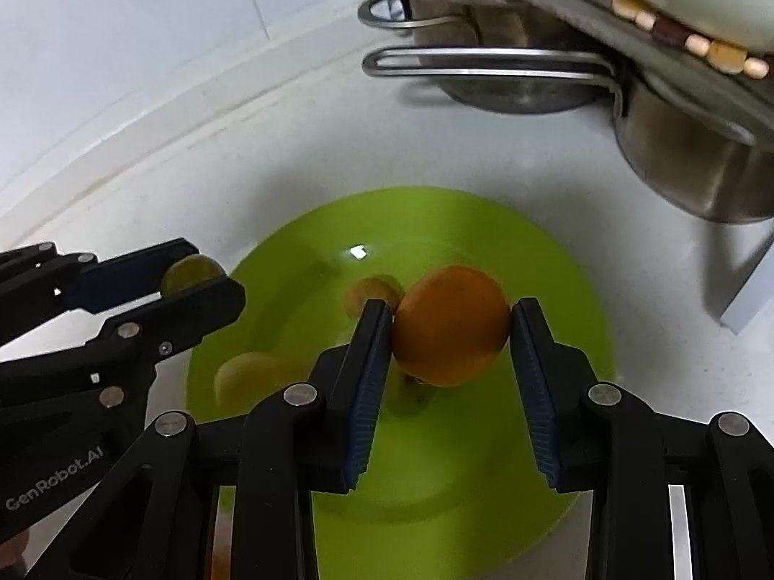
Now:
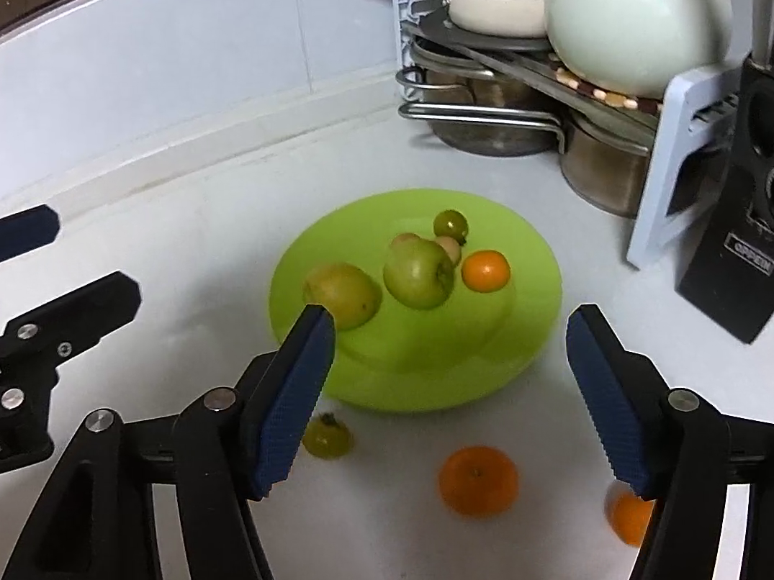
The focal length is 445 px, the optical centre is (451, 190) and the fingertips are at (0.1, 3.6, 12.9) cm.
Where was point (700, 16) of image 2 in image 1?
out of view
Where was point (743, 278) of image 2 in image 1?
out of view
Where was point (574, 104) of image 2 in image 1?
[646, 58]
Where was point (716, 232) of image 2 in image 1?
out of view
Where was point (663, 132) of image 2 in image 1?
out of view
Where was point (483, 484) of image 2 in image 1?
out of view
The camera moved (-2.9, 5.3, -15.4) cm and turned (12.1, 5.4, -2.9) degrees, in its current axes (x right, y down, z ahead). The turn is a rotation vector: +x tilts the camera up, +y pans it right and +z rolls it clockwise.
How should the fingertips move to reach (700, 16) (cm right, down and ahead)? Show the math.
Same point in image 1: out of view, so can't triangulate
Estimated depth ≈ 24.9 cm
Right of the camera ≈ 16.8 cm
Down from the camera ≈ -11.8 cm
Offset = (right, down, depth) − fingertips = (16.8, -11.8, 24.9) − (0.1, 3.6, 12.9) = (16.7, -15.4, 12.0) cm
Would the fingertips close on that exact spot? no
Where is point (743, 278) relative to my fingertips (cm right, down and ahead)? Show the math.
Same point in image 1: out of view, so can't triangulate
Estimated depth ≈ 26.3 cm
Right of the camera ≈ 20.8 cm
Down from the camera ≈ 6.3 cm
Offset = (right, down, depth) − fingertips = (20.8, 6.3, 26.3) − (0.1, 3.6, 12.9) = (20.7, 2.7, 13.4) cm
Would the fingertips close on that exact spot? no
